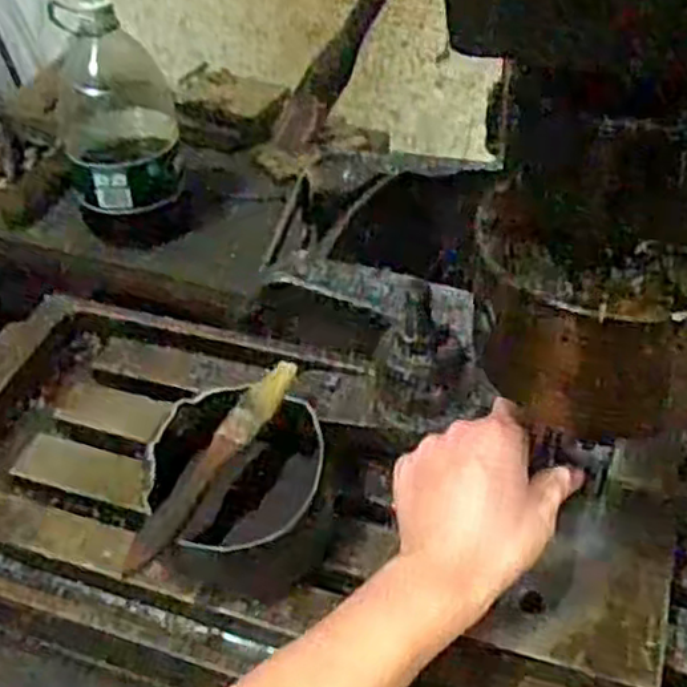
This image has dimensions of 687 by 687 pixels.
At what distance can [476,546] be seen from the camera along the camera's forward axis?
43.5 cm

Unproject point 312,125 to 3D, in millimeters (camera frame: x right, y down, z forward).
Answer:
(-55, -393, 1667)

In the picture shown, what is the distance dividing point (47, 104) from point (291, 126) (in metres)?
0.433

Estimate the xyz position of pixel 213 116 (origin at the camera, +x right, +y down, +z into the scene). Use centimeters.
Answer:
(-21.9, -38.2, 154.8)

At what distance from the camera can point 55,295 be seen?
70.2 cm

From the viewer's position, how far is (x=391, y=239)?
2.537ft

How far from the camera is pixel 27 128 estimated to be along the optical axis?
63.30 inches

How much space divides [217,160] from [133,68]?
0.244 meters

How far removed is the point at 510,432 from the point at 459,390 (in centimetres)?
5.9

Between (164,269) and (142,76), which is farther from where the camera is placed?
(164,269)

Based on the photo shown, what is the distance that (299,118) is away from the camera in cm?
165.3

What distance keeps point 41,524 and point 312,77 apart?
1.234 metres

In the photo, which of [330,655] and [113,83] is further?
[113,83]

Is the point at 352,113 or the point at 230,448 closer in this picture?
the point at 230,448

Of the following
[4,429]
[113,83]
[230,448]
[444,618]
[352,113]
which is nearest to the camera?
[444,618]

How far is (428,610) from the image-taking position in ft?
1.336

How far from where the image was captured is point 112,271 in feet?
4.764

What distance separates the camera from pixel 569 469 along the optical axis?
50.7 cm

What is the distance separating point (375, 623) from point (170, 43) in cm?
176.6

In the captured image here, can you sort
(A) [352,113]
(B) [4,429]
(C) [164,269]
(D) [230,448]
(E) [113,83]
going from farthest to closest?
(A) [352,113] > (C) [164,269] > (E) [113,83] > (B) [4,429] > (D) [230,448]

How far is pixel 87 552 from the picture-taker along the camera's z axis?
1.907ft

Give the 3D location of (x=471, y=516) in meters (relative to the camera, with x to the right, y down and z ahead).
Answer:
(0.060, 0.082, 0.444)

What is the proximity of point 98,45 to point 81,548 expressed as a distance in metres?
0.951
